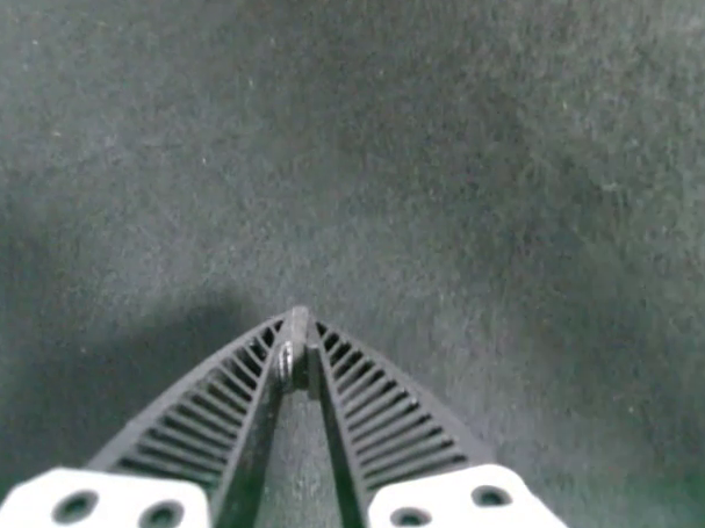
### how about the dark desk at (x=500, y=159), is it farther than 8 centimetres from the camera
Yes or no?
yes

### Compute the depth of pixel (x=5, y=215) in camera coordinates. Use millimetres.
~183 millimetres

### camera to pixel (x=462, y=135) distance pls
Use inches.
~6.9 inches

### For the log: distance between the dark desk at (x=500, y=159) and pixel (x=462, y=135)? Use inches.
~0.6 inches

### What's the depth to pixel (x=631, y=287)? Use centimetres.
~15.5 centimetres

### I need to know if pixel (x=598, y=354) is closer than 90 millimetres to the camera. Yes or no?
no

